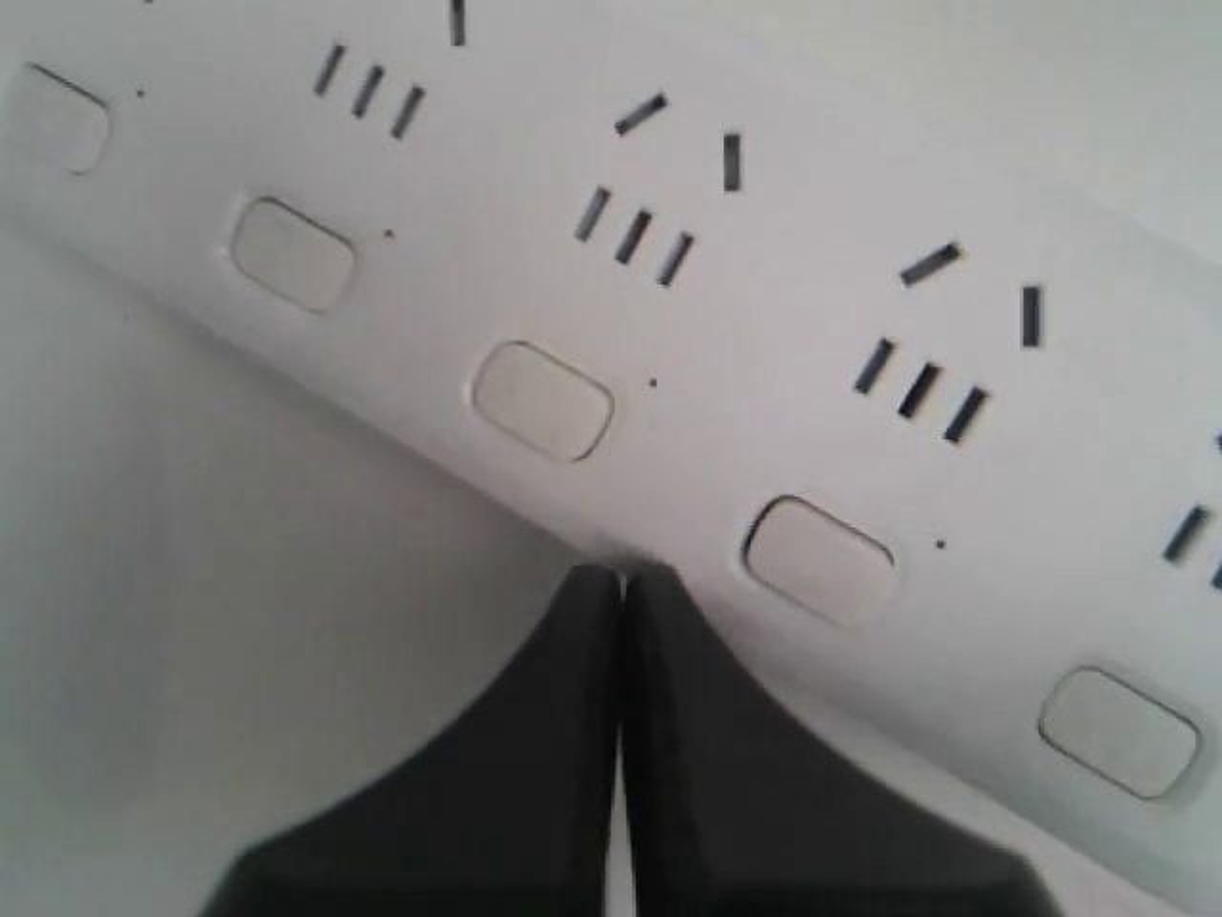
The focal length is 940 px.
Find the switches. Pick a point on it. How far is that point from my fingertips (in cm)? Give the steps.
Where the fingertips would meet: at (621, 682), depth: about 12.0 cm
Switches: at (545, 400), depth: about 12.7 cm
Ahead = object depth - fingertip depth = 12.7 - 12.0 = 0.7 cm
Right of the fingertips: about -1.0 cm
Down from the fingertips: about -3.6 cm
Distance = sqrt(ahead^2 + right^2 + down^2) = sqrt(0.7^2 + (-1.0)^2 + (-3.6)^2) = 3.8 cm
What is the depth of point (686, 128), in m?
0.122
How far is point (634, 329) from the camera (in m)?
0.125
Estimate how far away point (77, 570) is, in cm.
14.6
